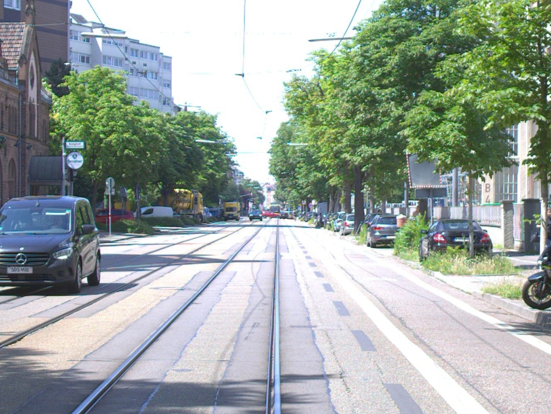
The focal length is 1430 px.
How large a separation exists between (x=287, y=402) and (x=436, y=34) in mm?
36317

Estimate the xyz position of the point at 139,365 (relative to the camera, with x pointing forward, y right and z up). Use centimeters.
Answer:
(1435, -136, -158)

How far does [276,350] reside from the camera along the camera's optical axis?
16074mm

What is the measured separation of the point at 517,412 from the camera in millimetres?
11277

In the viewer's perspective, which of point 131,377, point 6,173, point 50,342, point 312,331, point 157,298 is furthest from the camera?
point 6,173

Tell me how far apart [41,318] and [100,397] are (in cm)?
886

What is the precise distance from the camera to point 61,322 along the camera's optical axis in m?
19.6

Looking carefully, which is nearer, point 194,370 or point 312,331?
point 194,370

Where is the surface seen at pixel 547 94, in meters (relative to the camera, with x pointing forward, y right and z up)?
(26.25, 5.01, 2.05)

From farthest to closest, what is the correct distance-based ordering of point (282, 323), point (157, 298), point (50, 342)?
point (157, 298) → point (282, 323) → point (50, 342)

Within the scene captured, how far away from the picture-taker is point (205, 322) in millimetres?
19960

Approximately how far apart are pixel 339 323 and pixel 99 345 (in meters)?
4.69

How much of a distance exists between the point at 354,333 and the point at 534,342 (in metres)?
2.31

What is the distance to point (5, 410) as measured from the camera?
10.9 meters

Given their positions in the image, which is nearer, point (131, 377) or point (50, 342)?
point (131, 377)

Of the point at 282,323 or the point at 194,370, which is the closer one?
the point at 194,370

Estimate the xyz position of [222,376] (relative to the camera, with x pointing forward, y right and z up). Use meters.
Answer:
(13.29, -0.49, -1.56)

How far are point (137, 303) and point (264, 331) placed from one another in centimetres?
562

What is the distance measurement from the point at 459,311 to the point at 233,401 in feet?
40.2

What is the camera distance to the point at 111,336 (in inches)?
692

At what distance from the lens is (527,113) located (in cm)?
2544

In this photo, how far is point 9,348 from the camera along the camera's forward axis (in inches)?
629

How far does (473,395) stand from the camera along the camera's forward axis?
1221 centimetres
